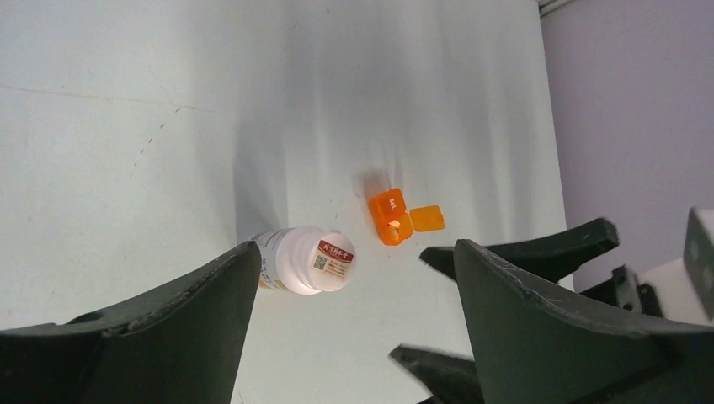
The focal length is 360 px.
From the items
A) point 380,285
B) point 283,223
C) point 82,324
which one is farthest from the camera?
point 380,285

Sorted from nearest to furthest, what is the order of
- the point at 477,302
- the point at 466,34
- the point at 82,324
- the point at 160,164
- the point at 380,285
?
1. the point at 82,324
2. the point at 477,302
3. the point at 160,164
4. the point at 380,285
5. the point at 466,34

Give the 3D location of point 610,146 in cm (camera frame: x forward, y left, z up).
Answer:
(75.1, -52.4, 11.8)

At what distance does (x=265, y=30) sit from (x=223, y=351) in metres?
0.330

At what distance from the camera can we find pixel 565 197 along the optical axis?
2.682 feet

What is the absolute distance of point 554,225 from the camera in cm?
71.5

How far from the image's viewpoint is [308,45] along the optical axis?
0.386m

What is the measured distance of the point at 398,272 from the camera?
1.405 ft

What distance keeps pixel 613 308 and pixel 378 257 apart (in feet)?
1.102

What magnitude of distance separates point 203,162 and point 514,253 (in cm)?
25.1

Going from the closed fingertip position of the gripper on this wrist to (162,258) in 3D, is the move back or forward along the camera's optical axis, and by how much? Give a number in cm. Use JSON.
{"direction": "forward", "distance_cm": 12.4}

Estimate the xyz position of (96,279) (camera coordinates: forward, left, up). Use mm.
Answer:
(246, 180, -53)

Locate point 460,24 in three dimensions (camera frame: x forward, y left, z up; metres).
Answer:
(0.587, -0.165, 0.290)

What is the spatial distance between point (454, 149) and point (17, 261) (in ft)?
1.576

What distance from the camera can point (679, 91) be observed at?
2.190ft

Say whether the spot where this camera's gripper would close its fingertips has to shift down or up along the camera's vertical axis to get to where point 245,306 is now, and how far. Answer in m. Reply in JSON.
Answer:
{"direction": "down", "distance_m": 0.018}

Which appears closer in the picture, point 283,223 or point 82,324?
point 82,324

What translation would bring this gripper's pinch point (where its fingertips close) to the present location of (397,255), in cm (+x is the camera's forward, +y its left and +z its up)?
(28.1, -4.7, -4.4)

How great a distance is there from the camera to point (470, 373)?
0.186m

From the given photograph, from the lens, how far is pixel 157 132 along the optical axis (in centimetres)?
28.2

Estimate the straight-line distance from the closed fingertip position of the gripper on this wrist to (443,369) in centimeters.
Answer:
9.3

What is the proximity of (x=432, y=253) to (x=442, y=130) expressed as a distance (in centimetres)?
29.4

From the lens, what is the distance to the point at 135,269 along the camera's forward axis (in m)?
0.261

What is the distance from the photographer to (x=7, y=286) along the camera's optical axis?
8.61 inches

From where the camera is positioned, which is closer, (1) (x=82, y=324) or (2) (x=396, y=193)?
(1) (x=82, y=324)

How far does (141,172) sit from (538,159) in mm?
673

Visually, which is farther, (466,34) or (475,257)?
(466,34)
